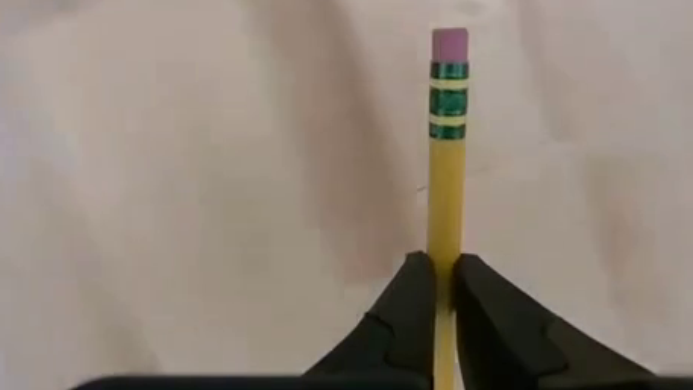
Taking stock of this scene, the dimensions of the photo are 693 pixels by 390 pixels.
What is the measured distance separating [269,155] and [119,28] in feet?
0.17

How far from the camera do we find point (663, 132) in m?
0.12

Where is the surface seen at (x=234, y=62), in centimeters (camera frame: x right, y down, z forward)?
(-3.0, -3.5, 13.4)

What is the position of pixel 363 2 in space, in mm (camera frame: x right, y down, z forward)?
(5, -50, 127)

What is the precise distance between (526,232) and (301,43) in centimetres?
8.1

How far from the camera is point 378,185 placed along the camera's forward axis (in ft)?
0.45

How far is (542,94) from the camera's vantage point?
12.6 cm

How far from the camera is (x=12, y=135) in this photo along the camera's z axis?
5.69 inches

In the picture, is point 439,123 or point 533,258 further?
point 533,258

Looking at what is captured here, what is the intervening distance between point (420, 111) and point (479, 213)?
0.03 metres

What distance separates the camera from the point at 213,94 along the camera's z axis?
0.446 feet

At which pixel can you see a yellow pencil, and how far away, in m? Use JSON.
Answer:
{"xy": [448, 141], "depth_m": 0.091}

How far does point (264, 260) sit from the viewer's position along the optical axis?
14.3 centimetres

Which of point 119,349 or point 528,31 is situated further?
point 119,349

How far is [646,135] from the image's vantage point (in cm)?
12.5

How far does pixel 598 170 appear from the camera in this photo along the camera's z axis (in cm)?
12.8

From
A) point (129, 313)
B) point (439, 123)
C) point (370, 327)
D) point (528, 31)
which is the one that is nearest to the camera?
point (370, 327)

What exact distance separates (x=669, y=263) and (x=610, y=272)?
17 millimetres
